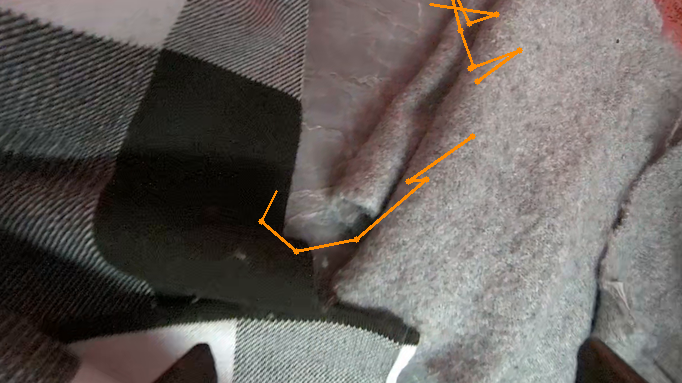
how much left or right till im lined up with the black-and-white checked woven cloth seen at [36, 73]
Left 0.120 m.
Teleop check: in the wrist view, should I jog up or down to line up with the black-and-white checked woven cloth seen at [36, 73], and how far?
Up 0.051 m.
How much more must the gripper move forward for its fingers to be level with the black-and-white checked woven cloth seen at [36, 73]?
About 0.060 m.
